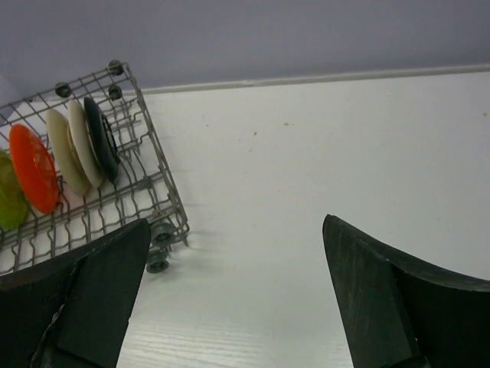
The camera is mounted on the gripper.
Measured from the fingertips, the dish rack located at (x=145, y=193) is 404 millimetres away.
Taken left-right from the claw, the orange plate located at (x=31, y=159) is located 312 millimetres left.
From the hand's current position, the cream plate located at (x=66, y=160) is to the left.
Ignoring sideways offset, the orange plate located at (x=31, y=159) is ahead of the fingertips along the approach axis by 237 millimetres.
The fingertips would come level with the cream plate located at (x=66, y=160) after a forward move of 236 millimetres.
